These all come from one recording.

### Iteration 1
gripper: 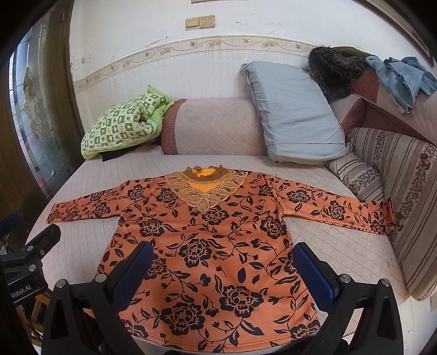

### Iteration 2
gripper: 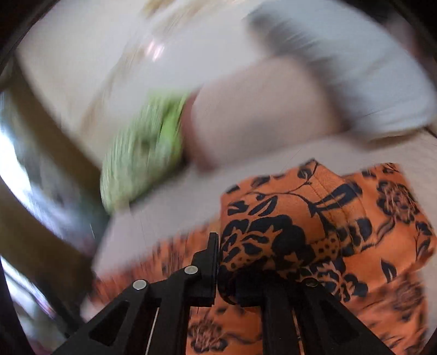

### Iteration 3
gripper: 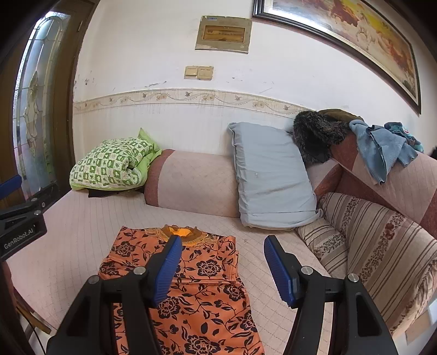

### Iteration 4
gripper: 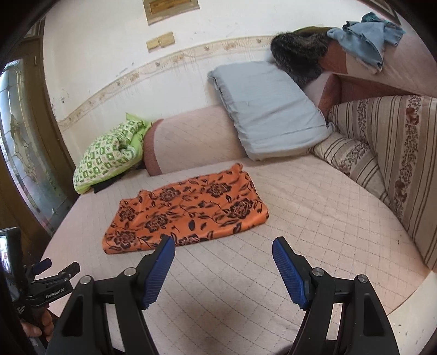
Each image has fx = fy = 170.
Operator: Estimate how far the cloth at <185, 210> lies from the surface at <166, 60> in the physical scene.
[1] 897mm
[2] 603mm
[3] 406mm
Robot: 1
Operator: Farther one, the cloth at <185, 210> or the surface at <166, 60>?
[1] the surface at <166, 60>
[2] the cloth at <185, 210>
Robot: 1
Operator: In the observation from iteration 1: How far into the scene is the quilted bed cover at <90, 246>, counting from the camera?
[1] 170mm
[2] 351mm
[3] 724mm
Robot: 2
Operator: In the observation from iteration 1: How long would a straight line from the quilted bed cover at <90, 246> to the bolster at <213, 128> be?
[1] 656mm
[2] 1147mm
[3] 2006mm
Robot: 1
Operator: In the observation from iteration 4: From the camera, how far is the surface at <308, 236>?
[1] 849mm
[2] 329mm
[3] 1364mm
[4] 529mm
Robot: 2
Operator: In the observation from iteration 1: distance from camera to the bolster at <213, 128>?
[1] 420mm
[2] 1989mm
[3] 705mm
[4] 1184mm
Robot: 3
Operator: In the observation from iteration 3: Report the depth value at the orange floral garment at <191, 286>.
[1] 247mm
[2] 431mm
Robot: 2
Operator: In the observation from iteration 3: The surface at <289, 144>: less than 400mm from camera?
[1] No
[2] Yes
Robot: 1
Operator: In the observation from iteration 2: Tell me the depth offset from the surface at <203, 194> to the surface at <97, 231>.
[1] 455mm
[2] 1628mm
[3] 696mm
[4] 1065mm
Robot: 1
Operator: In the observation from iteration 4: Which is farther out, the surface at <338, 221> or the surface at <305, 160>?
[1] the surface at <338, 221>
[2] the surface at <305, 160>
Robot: 2
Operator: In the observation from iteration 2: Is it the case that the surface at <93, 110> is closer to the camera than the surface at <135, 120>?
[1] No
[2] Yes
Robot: 1
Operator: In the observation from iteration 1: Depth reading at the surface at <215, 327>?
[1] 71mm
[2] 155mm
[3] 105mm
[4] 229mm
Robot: 4
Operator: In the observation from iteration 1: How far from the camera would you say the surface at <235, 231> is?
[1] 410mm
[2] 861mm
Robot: 1
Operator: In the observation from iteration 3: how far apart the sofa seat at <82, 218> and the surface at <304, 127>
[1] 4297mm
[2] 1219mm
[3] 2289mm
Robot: 2
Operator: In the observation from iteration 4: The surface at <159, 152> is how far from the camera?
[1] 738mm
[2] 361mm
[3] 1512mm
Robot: 1
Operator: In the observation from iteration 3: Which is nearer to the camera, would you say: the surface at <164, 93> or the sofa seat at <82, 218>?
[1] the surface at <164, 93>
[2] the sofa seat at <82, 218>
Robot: 2
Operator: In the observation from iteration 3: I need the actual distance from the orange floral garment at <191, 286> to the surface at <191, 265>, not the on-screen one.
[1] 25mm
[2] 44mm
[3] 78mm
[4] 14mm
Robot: 3
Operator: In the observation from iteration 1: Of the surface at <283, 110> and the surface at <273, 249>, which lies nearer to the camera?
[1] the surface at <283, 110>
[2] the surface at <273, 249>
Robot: 2
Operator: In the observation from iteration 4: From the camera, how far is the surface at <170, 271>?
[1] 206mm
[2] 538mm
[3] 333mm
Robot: 3
